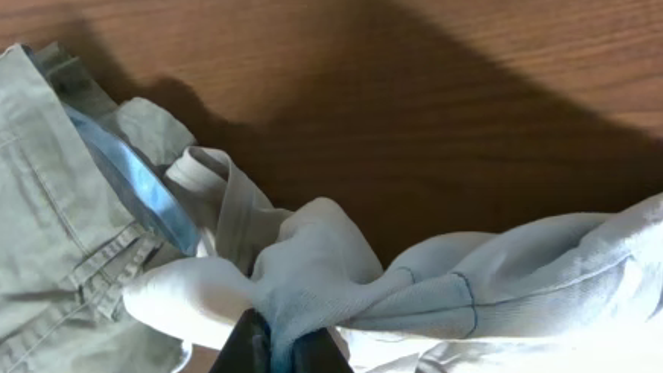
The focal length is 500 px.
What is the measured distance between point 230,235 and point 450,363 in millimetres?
162

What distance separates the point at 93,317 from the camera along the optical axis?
0.860 feet

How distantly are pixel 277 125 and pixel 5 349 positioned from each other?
0.234 meters

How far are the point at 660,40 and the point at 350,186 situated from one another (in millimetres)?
245

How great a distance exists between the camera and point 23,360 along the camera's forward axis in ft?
0.834

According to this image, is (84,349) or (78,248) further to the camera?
(78,248)

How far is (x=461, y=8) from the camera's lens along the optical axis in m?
0.384

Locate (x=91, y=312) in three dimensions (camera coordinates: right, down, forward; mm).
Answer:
(-132, 70, 264)

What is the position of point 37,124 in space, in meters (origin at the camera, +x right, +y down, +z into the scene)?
(-0.195, -0.041, 0.306)

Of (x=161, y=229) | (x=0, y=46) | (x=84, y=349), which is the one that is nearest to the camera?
(x=84, y=349)

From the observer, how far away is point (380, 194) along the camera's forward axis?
37.9 cm

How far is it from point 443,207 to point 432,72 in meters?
0.103

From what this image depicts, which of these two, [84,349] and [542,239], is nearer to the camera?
[84,349]

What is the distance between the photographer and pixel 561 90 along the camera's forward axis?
37.4cm

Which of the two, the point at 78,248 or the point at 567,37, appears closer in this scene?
the point at 78,248

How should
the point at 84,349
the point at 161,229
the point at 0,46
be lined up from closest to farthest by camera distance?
the point at 84,349, the point at 161,229, the point at 0,46

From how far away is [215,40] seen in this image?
1.304 ft

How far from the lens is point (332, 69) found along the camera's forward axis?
1.274 feet

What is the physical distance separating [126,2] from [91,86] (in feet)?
0.263

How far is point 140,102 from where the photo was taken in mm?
349

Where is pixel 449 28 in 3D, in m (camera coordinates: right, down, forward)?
(0.090, -0.122, 0.384)

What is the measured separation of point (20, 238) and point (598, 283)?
1.130ft

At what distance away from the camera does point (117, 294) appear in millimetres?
261
